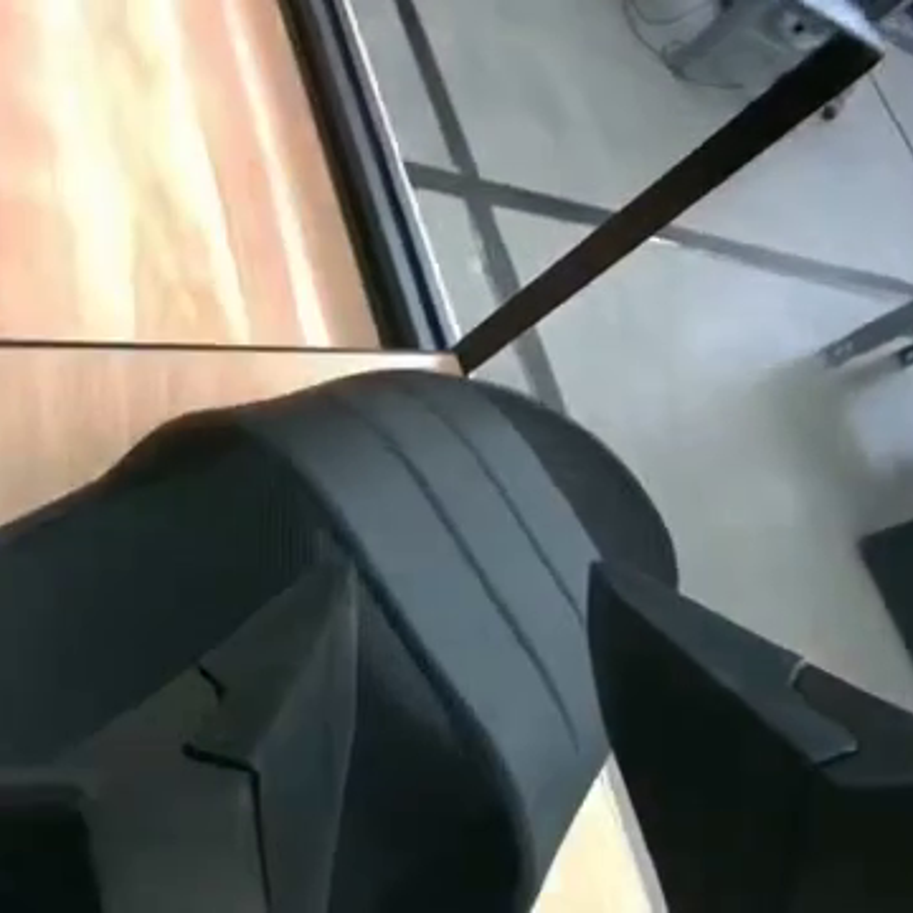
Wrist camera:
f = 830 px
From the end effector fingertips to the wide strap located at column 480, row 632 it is 0.036 m.
